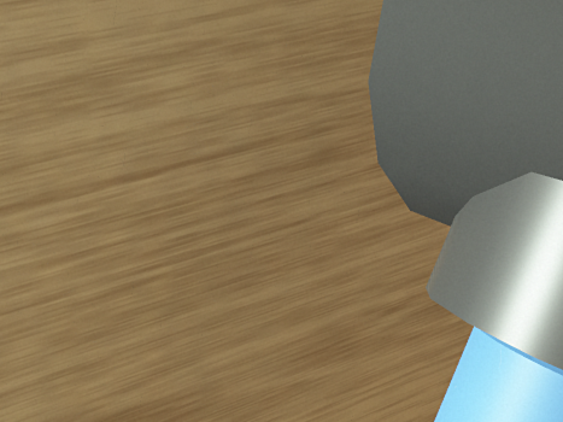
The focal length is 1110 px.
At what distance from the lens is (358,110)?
1.495 ft

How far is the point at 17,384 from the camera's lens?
41.0 cm

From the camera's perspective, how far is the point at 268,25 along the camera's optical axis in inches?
16.32

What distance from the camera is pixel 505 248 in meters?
0.246

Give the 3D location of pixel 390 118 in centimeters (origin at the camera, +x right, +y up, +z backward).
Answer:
(2.6, 2.2, -26.9)

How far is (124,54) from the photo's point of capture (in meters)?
0.385

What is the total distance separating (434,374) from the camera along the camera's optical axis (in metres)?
0.548

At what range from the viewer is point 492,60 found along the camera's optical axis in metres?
0.244

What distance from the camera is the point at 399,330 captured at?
0.521 meters

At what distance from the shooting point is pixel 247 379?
477 mm
